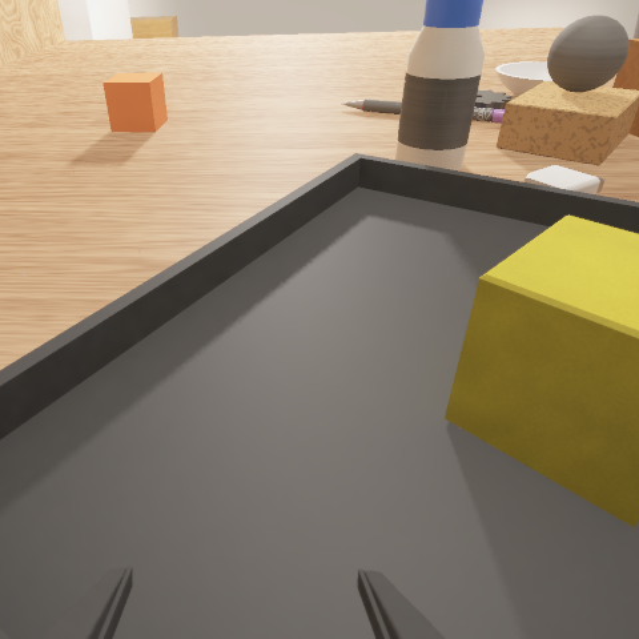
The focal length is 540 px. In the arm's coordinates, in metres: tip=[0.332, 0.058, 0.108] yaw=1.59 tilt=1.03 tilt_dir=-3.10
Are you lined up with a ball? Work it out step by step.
Ball: pixel (587, 53)
Going straight down, the gripper lands at: (247, 612)
Offset right in the picture: about 0.213 m
Offset up in the picture: about 0.315 m
Picture right, in the arm's axes = (cos(yaw), sin(yaw)) = (cos(1.59), sin(1.59)) = (-0.019, 1.000)
Picture up, in the arm's axes = (-sin(yaw), cos(yaw)) = (-1.000, -0.019)
Move = offset right * picture right + offset up * picture up = 0.213 * (-0.019, 1.000) + 0.315 * (-1.000, -0.019) = (-0.319, 0.207) m
New position = tip + move = (0.332, 0.058) + (-0.319, 0.207) = (0.013, 0.265) m
Length of the move = sqrt((-0.319)^2 + 0.207^2) = 0.380 m
Lined up (within 0.02 m)? 0.380 >= 0.02, so no
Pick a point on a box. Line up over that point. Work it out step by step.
Box: pixel (569, 123)
Going straight down, the gripper lands at: (247, 612)
Offset right in the picture: about 0.199 m
Offset up in the picture: about 0.285 m
Picture right, in the arm's axes = (cos(yaw), sin(yaw)) = (cos(1.59), sin(1.59)) = (-0.019, 1.000)
Picture up, in the arm's axes = (-sin(yaw), cos(yaw)) = (-1.000, -0.019)
Move = offset right * picture right + offset up * picture up = 0.199 * (-0.019, 1.000) + 0.285 * (-1.000, -0.019) = (-0.289, 0.194) m
New position = tip + move = (0.332, 0.058) + (-0.289, 0.194) = (0.043, 0.252) m
Length of the move = sqrt((-0.289)^2 + 0.194^2) = 0.348 m
Lined up already (within 0.02 m)? 0.348 >= 0.02, so no
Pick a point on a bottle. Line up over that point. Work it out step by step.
Bottle: pixel (441, 85)
Going straight down, the gripper lands at: (247, 612)
Offset right in the picture: about 0.109 m
Offset up in the picture: about 0.265 m
Picture right, in the arm's axes = (cos(yaw), sin(yaw)) = (cos(1.59), sin(1.59)) = (-0.019, 1.000)
Picture up, in the arm's axes = (-sin(yaw), cos(yaw)) = (-1.000, -0.019)
Move = offset right * picture right + offset up * picture up = 0.109 * (-0.019, 1.000) + 0.265 * (-1.000, -0.019) = (-0.267, 0.104) m
New position = tip + move = (0.332, 0.058) + (-0.267, 0.104) = (0.065, 0.162) m
Length of the move = sqrt((-0.267)^2 + 0.104^2) = 0.287 m
Lined up already (within 0.02 m)? 0.287 >= 0.02, so no
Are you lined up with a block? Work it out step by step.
Block: pixel (575, 362)
Going straight down, the gripper lands at: (247, 612)
Offset right in the picture: about 0.075 m
Offset up in the picture: about 0.036 m
Picture right, in the arm's axes = (cos(yaw), sin(yaw)) = (cos(1.59), sin(1.59)) = (-0.019, 1.000)
Picture up, in the arm's axes = (-sin(yaw), cos(yaw)) = (-1.000, -0.019)
Move = offset right * picture right + offset up * picture up = 0.075 * (-0.019, 1.000) + 0.036 * (-1.000, -0.019) = (-0.037, 0.074) m
New position = tip + move = (0.332, 0.058) + (-0.037, 0.074) = (0.295, 0.132) m
Length of the move = sqrt((-0.037)^2 + 0.074^2) = 0.083 m
Lined up (within 0.02 m)? 0.083 >= 0.02, so no
